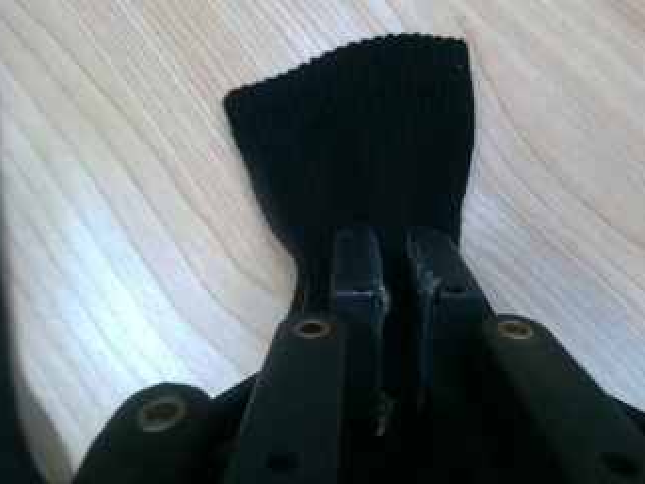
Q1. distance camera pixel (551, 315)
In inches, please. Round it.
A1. 4 in

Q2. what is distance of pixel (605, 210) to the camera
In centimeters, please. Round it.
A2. 12 cm

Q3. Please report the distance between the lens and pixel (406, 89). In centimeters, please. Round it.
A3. 11 cm

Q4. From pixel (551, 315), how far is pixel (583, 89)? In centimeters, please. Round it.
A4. 7 cm

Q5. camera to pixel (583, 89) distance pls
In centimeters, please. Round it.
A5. 13 cm

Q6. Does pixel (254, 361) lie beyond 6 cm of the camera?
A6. Yes

